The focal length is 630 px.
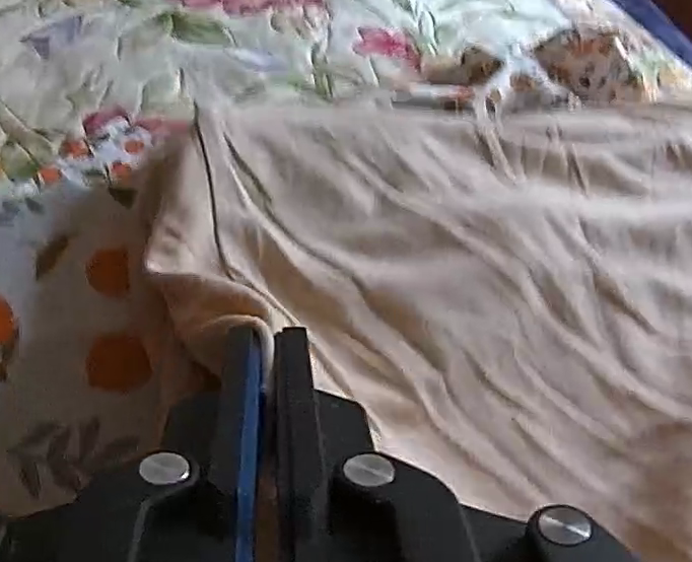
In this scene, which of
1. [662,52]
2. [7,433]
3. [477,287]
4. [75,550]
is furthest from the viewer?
[662,52]

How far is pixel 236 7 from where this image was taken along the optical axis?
789 millimetres

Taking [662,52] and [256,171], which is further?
[662,52]

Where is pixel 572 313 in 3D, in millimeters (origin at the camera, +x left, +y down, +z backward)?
(-78, 13, -205)

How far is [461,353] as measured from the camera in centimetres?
18.7

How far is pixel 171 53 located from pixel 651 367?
26.26 inches

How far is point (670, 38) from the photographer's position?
977mm

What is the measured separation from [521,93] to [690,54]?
1.792 ft

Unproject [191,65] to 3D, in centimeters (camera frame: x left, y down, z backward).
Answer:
(18.0, -25.2, -68.9)

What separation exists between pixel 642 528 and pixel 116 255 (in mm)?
189

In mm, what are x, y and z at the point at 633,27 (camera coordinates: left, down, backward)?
(-522, -422, -957)

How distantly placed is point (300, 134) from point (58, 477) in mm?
143

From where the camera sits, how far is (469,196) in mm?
226

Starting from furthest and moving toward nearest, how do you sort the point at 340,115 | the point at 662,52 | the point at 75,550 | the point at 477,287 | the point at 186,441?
the point at 662,52 > the point at 340,115 > the point at 477,287 > the point at 186,441 > the point at 75,550

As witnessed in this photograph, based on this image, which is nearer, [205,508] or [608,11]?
[205,508]

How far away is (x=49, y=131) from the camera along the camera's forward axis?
58.0 cm

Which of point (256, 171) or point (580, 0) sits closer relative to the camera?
point (256, 171)

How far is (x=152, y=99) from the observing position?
640 mm

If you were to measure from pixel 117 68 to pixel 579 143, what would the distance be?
578 mm

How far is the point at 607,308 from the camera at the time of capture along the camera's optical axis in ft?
0.69

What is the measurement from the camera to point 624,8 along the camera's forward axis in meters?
1.01

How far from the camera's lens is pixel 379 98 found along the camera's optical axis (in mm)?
700

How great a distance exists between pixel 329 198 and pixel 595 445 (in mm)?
119
